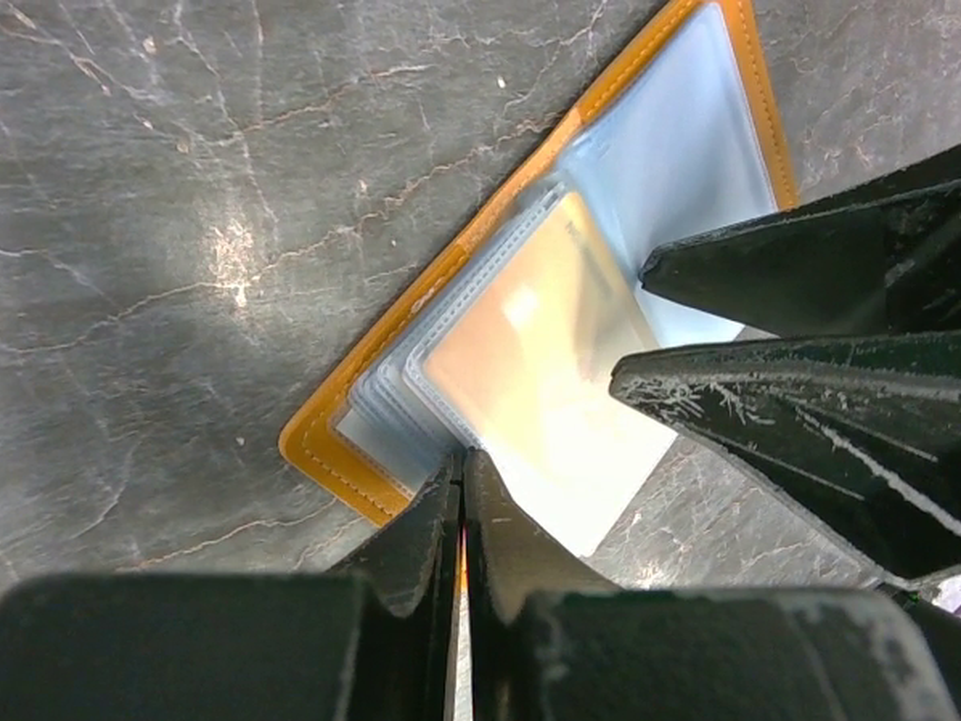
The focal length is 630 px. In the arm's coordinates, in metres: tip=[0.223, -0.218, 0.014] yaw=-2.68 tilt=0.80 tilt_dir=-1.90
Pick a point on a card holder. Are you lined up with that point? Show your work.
Card holder: at (669, 148)
Spot straight below the gripper: (440, 457)
Offset right in the picture ~ 0.071 m
Offset up in the picture ~ 0.072 m
Picture right, in the arm's axes = (cos(yaw), sin(yaw)) = (cos(-2.68), sin(-2.68)) = (-0.895, -0.445)
Picture up, in the arm's axes = (-sin(yaw), cos(yaw)) = (0.445, -0.895)
Move = offset right * picture right + offset up * picture up = 0.071 * (-0.895, -0.445) + 0.072 * (0.445, -0.895) = (-0.032, -0.096) m
Target = tip + move = (0.223, -0.218) + (-0.032, -0.096) = (0.191, -0.314) m
Length of the move = sqrt((-0.032)**2 + (-0.096)**2) = 0.101 m
Lined up (within 0.02 m)? 0.101 >= 0.02, so no
